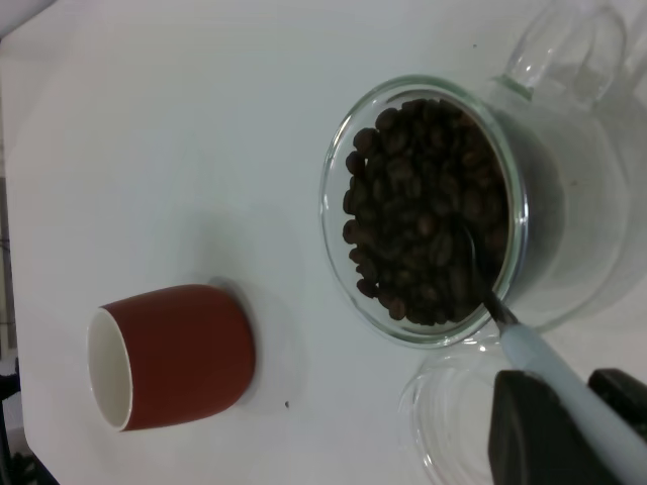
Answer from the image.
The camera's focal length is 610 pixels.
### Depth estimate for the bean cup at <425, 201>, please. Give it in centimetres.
20.4 centimetres

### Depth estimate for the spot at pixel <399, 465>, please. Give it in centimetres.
32.0 centimetres

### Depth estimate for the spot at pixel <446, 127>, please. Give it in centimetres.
19.2 centimetres

